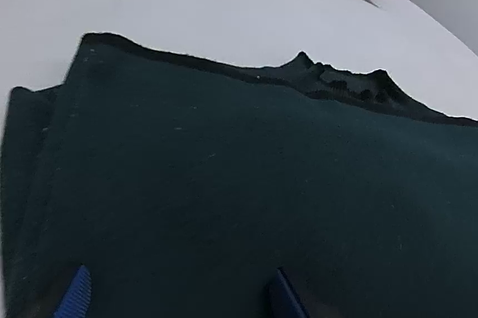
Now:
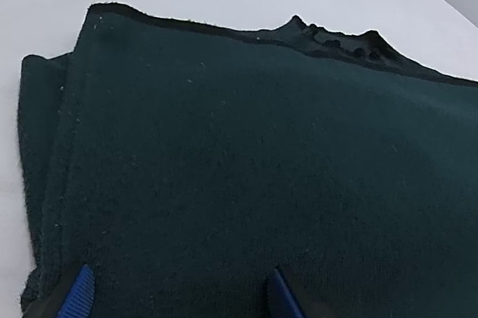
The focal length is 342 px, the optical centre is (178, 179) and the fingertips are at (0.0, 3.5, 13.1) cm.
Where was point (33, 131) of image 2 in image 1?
[13, 173]
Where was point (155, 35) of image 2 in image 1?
[148, 71]
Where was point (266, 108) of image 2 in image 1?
[256, 164]
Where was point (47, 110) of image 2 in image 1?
[28, 150]
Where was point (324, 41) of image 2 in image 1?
[330, 81]
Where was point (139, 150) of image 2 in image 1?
[113, 206]
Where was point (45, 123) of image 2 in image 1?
[26, 165]
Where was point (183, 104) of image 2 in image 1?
[166, 157]
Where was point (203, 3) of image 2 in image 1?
[206, 35]
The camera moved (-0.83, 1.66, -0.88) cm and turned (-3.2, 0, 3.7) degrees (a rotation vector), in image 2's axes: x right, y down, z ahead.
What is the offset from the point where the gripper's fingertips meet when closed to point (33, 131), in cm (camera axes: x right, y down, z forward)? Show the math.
In image 1: (13, 173)
Lens distortion: too large to triangulate
Depth by eye ≈ 15.2 cm
Right of the camera ≈ -6.9 cm
Down from the camera ≈ -2.3 cm
From the fingertips = (right, down, depth) - fingertips = (-6.9, -2.3, 15.2) - (0.0, 3.5, 13.1) = (-6.9, -5.8, 2.1) cm
Between the fingers? no
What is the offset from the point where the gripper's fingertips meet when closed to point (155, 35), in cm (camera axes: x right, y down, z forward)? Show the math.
In image 1: (148, 71)
Lens distortion: too large to triangulate
Depth by eye ≈ 20.4 cm
Right of the camera ≈ -1.5 cm
Down from the camera ≈ -9.2 cm
From the fingertips = (right, down, depth) - fingertips = (-1.5, -9.2, 20.4) - (0.0, 3.5, 13.1) = (-1.5, -12.7, 7.3) cm
Between the fingers? no
